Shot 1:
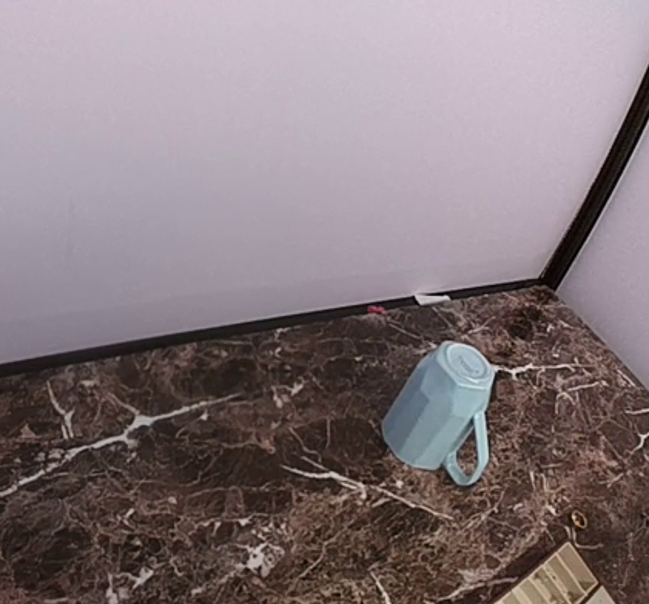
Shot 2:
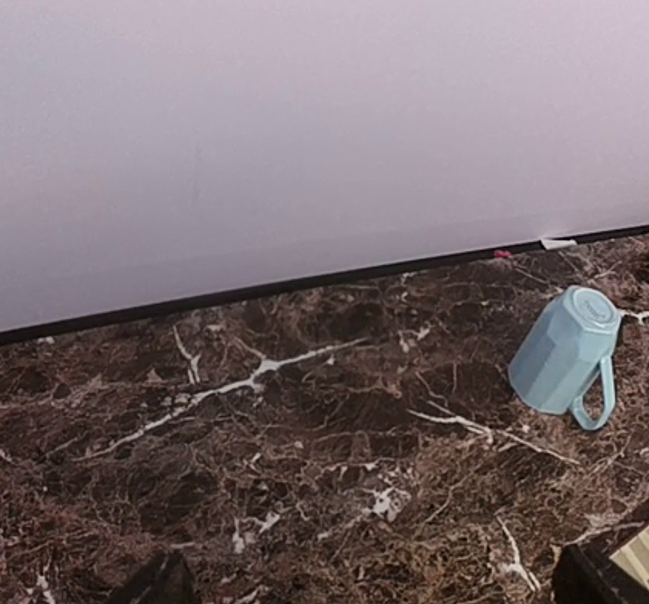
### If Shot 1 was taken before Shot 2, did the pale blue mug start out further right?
no

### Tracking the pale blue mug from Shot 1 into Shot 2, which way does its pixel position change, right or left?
right

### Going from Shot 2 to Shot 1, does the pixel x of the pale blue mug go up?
no

